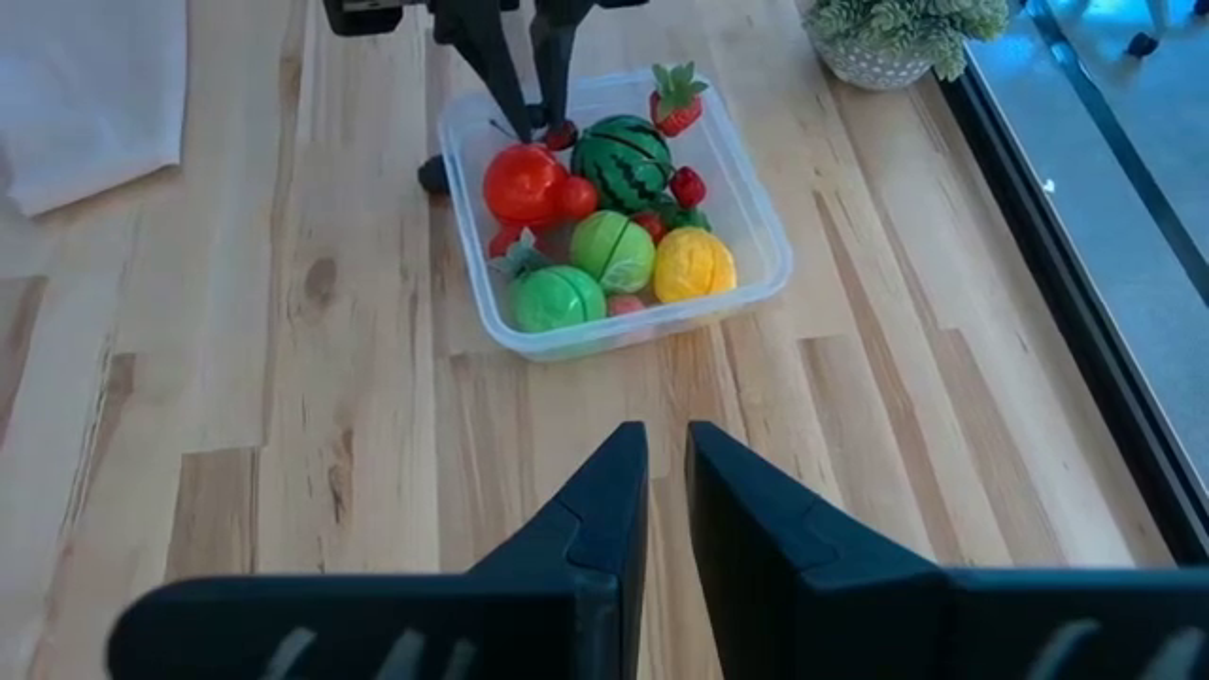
If I drag the produce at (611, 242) straight toward the potted plant, which way does it move in the image, left or right? Answer in JSON. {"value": "right"}
To reach the potted plant from the image centre, should the gripper move away from or towards the image's right edge? Answer in JSON. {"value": "towards"}
When a scanner sweeps this picture from top to bottom, does it reach the potted plant earlier than the produce? Answer in JSON. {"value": "yes"}
